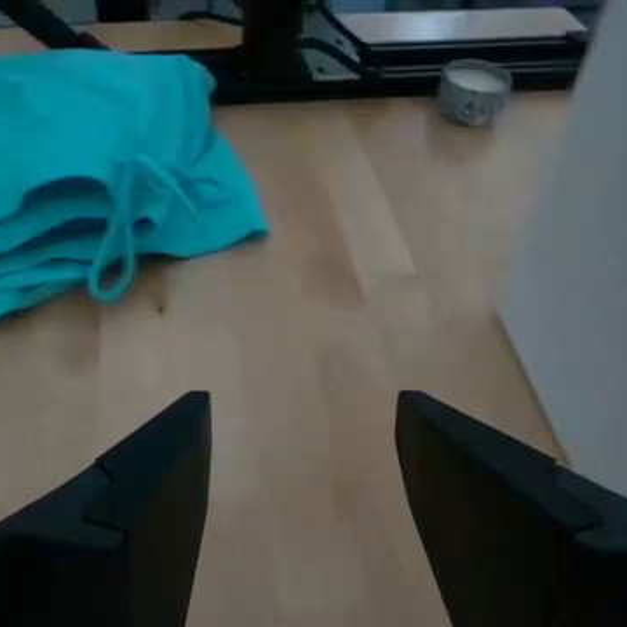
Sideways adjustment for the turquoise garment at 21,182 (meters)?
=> For the turquoise garment at 21,182: 0.150 meters to the left.
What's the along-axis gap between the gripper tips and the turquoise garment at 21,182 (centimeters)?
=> 25.4 centimeters along the approach axis.
